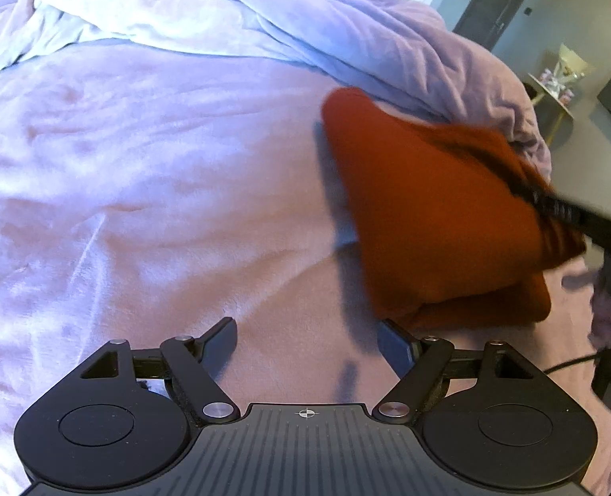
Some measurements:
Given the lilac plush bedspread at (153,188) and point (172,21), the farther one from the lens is point (172,21).
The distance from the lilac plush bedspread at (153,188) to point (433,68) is forty-four centimetres.
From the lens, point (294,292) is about nineteen centimetres away.
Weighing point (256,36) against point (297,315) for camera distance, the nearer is point (297,315).
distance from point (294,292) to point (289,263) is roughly two centimetres
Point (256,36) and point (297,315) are forty-three centimetres apart.
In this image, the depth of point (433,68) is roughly thirty-eight centimetres.
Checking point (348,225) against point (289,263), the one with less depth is point (289,263).
